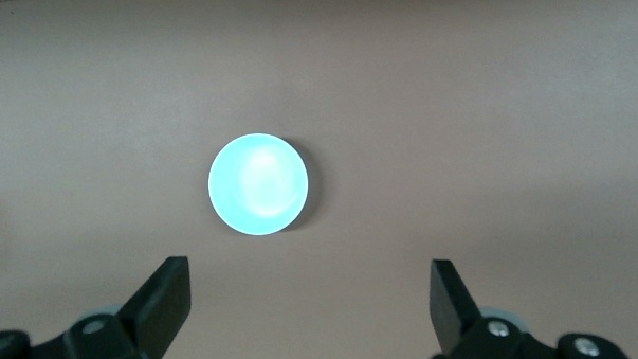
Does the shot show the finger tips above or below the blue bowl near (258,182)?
below
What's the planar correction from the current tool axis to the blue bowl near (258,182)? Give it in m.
0.090 metres left and 0.062 metres down
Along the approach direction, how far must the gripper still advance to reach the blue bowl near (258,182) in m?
0.351 metres
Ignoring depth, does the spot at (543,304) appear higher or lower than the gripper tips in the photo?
lower
